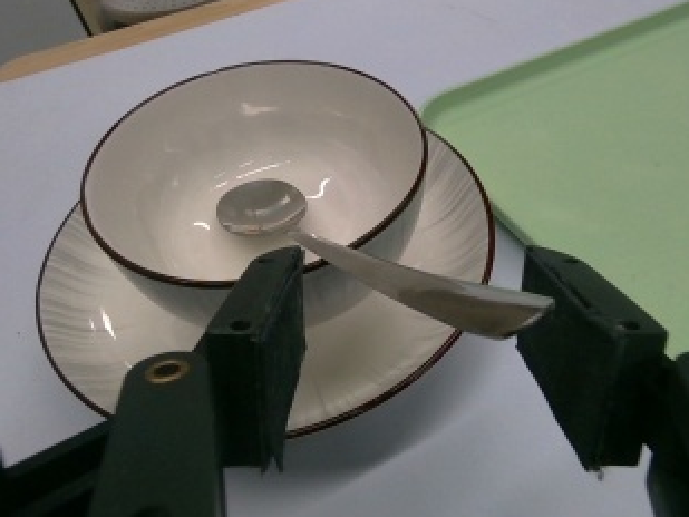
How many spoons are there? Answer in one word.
One

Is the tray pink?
No, it's green.

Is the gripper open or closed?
It's open.

How far away does the single cream bowl at (253,172) sit from the point where this was shot in m? Use a full sentence.
In this image, the depth of the single cream bowl at (253,172) is roughly 0.206 m.

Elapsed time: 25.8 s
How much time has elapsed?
25.8 seconds have elapsed.

